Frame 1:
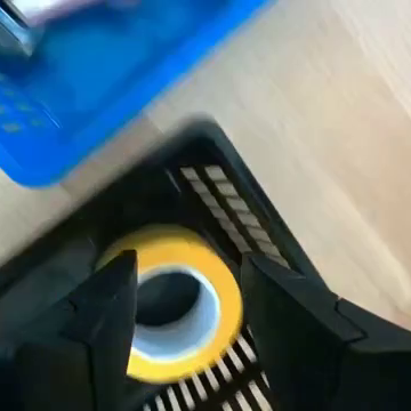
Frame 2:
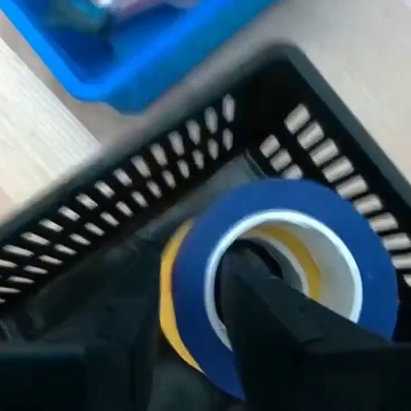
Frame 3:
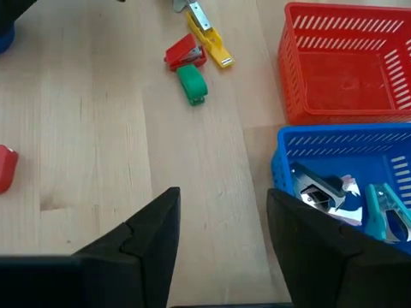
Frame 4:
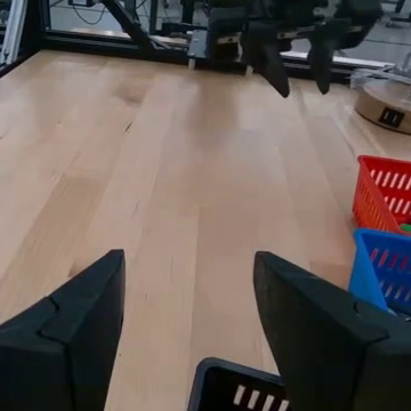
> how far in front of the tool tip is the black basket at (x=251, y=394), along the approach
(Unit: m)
0.033
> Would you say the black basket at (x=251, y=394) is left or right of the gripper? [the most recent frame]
right
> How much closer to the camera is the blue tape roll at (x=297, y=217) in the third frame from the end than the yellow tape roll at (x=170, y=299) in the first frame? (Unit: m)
0.065
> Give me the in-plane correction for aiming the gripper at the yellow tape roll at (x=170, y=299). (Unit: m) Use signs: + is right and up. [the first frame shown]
-0.004, -0.044
